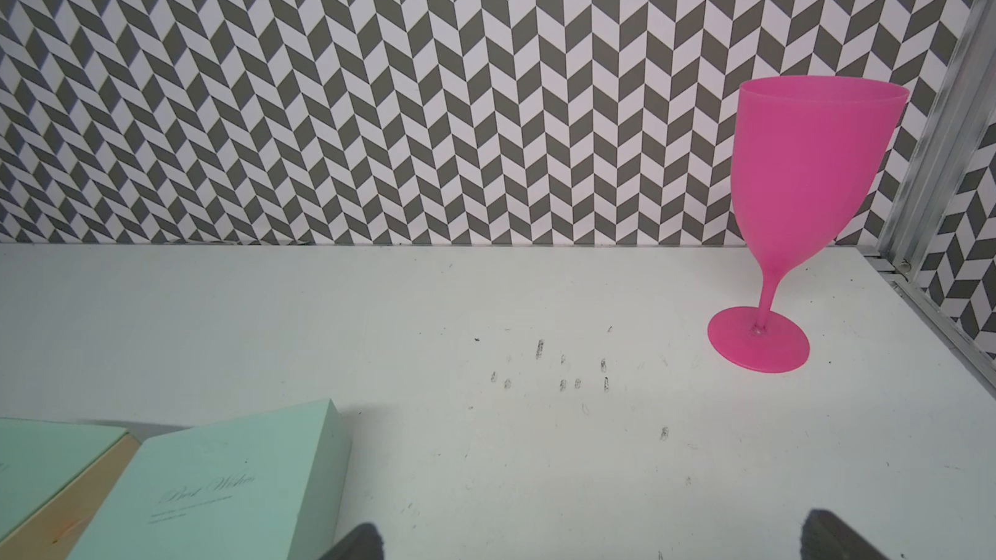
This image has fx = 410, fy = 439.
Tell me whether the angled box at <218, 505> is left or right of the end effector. left
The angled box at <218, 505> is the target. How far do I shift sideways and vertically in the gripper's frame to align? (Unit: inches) 7.1 to the left; 3.9 down
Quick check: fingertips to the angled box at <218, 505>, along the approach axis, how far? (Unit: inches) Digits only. 3.3
